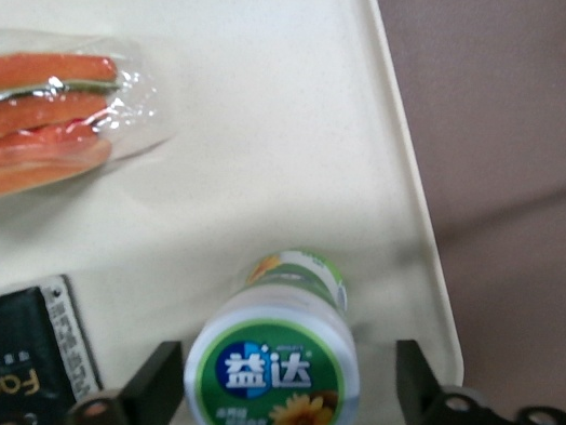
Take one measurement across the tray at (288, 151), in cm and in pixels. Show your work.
Physical size ≈ 20.6 cm
Edge pixels: (8, 197), (422, 197)
Size in pixels = 422 − 8 = 414 px
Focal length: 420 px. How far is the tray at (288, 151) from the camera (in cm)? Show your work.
Distance = focal length × physical size ÷ size in pixels = 420 × 20.6 ÷ 414 = 20.9 cm
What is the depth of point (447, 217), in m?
0.203
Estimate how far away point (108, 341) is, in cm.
21.5
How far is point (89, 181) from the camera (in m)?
0.206
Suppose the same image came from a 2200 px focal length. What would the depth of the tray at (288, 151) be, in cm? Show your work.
Distance = focal length × physical size ÷ size in pixels = 2200 × 20.6 ÷ 414 = 109.5 cm
